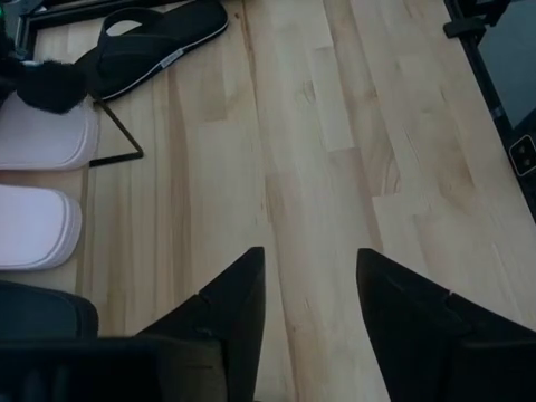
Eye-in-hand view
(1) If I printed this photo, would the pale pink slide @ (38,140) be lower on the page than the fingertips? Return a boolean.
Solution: false
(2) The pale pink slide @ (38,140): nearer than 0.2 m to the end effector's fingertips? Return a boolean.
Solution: false
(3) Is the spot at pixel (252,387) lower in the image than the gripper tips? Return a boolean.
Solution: true
